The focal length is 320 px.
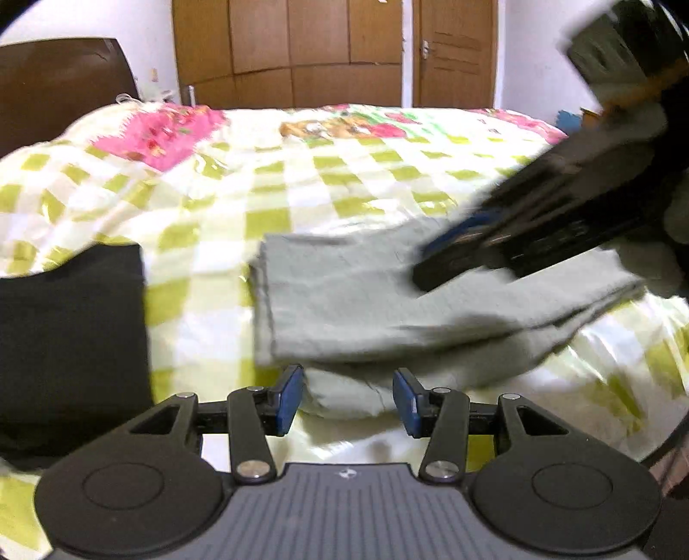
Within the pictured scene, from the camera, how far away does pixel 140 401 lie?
0.587 ft

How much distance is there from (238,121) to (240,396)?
3.888 ft

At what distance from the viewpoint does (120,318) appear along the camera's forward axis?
0.750 ft

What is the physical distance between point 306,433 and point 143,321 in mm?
185

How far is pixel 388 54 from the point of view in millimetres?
1945

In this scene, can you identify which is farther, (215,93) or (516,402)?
(215,93)

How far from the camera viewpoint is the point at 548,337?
0.210 m

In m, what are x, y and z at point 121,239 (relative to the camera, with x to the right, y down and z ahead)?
(-0.306, -0.080, 0.353)

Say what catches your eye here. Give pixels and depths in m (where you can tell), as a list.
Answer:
- checked bed cover [301,194]: 0.438 m
- grey pants [366,301]
- dark headboard [64,86]

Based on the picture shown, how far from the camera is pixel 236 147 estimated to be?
600 millimetres

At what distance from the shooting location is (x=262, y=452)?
66 mm

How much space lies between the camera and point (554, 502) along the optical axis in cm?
4.3

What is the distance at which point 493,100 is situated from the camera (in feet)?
8.825

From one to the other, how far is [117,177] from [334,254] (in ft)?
1.747

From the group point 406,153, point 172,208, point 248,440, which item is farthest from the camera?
point 406,153

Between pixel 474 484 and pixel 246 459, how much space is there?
5.0cm

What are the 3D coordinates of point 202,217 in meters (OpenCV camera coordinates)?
(-0.196, -0.110, 0.397)

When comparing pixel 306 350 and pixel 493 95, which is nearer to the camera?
pixel 306 350
